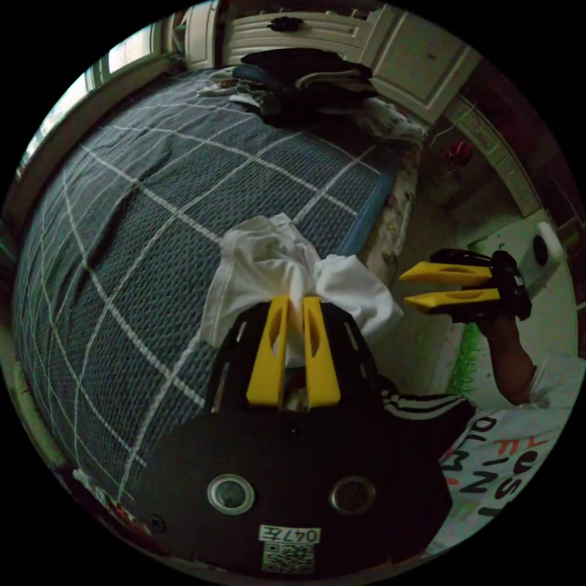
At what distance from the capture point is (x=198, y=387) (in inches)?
6.75

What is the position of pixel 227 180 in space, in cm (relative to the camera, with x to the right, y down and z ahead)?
(-12.0, -20.6, 24.9)

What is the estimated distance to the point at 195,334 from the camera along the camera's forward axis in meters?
0.186

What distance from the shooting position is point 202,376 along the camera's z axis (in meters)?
0.176

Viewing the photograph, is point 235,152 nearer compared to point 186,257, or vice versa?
point 186,257

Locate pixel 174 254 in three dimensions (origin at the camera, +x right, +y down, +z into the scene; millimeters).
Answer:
(-173, -60, 204)

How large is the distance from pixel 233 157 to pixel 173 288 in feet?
0.911

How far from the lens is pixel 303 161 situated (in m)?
0.284

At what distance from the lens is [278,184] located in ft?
0.848

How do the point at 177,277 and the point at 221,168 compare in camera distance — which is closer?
the point at 177,277

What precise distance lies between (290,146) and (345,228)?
23.9 centimetres

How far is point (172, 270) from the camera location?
19.9 cm

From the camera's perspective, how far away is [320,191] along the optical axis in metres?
0.268

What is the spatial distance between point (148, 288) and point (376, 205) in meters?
0.410

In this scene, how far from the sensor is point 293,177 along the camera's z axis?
26.9cm

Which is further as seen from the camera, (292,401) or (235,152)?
(235,152)

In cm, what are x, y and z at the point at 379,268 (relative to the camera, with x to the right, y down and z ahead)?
(14.0, -4.7, 26.7)

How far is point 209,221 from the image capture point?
0.225 metres

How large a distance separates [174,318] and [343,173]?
15.46 inches

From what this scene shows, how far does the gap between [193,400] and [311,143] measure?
0.528 metres

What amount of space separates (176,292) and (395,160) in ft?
2.014
